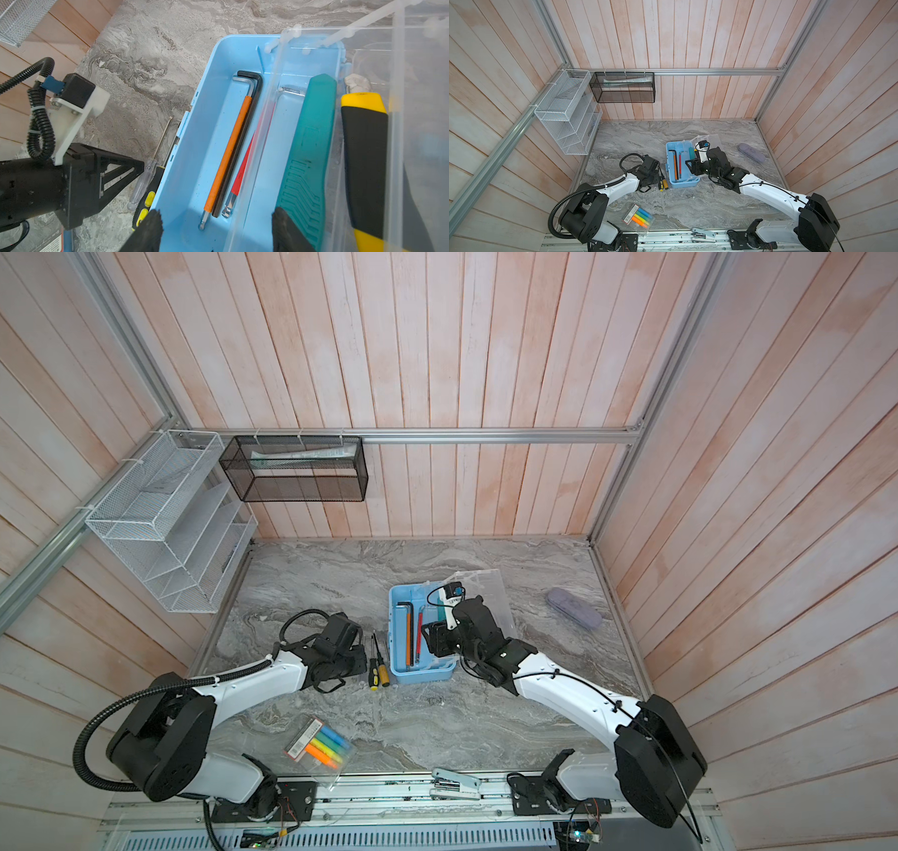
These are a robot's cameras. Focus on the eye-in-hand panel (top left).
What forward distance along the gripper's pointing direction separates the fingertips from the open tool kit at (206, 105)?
That'd be 0.179 meters.
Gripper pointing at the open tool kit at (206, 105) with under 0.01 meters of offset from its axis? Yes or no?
no
